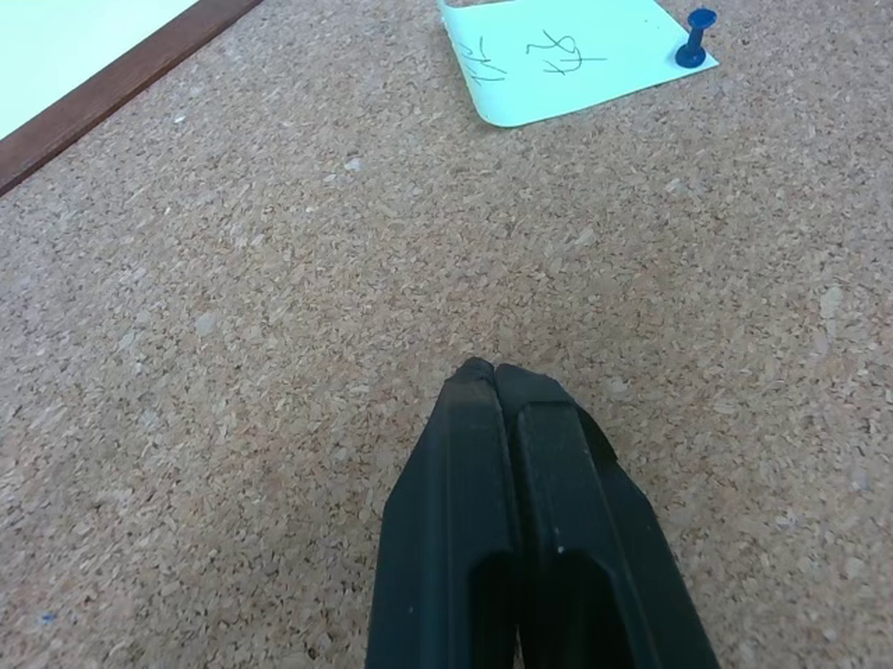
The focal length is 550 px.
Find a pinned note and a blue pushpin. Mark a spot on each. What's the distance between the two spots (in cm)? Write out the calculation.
Pinned note: at (537, 59), depth ≈ 15.3 cm
Blue pushpin: at (689, 56), depth ≈ 14.4 cm
Offset in the image plane ≈ 3.9 cm
Depth offset = 15.3 - 14.4 = 0.9 cm
Distance = √(offset in the image plane² + depth offset²) = √(3.9² + 0.9²) = 4.0 cm
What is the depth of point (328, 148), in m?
0.144
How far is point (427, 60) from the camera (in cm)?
15.8
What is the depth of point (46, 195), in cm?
14.6
